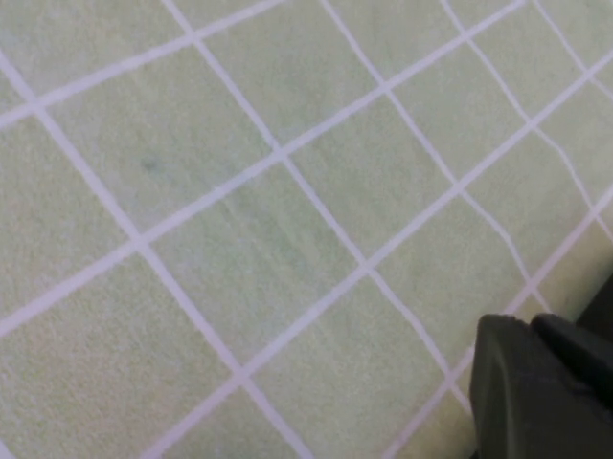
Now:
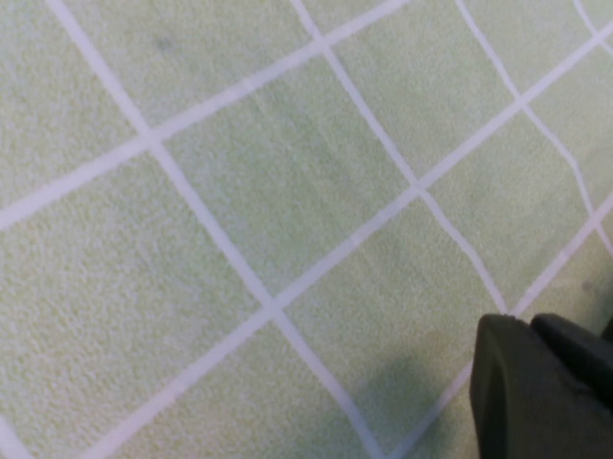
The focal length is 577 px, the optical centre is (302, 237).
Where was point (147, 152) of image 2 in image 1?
[137, 253]
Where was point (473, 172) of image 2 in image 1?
[415, 250]
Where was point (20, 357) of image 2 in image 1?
[37, 423]
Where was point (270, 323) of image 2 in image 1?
[240, 388]
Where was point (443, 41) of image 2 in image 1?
[387, 142]
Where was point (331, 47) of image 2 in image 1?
[289, 155]
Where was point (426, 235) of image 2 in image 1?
[374, 307]
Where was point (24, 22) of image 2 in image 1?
[40, 159]
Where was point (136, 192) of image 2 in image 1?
[128, 286]
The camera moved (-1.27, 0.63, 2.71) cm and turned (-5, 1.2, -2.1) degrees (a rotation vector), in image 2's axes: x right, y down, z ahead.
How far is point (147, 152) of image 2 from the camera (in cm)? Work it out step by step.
In image 1: (137, 253)
Lens distortion: small
Without the rotation = (137, 253) rotated by (5, -1.2, 2.1) degrees = (124, 196)
Shift in y = 196 - 152 = 44 px
Pixels from centre = 196 - 237 = -41 px
Depth = (focal length * move down - pixels from centre * move ahead) / shift = (577 * 0.63 - (-41) * 2.71) / 44 = (363.51 - (-111.11)) / 44 = 474.62 / 44 = 10.8 cm
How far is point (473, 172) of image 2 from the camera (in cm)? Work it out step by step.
In image 1: (415, 250)
Lens distortion: small
Without the rotation = (415, 250) rotated by (5, -1.2, 2.1) degrees = (403, 204)
Shift in x = 403 - 473 = -70 px
Pixels from centre = 403 - 302 = 101 px
Depth = (focal length * move right - pixels from centre * move ahead) / shift = (577 * (-1.27) - 101 * 2.71) / (-70) = (-732.79 - 273.71) / (-70) = -1006.5 / (-70) = 14.4 cm
